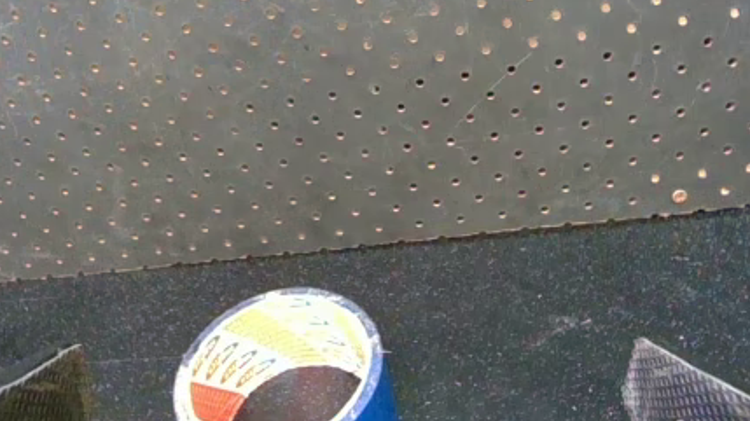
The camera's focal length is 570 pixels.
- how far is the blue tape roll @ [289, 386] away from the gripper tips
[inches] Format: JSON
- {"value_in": 8.1}
